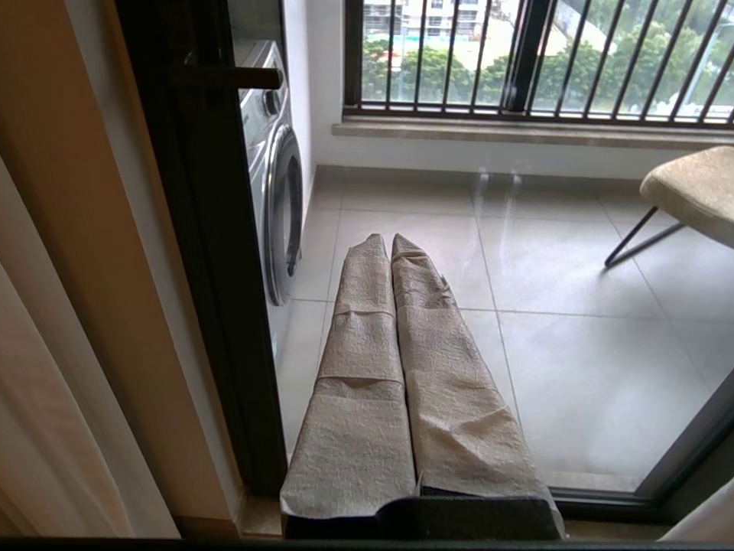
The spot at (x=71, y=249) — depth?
~576 mm
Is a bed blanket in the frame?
no
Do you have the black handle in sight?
yes
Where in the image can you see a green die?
not found
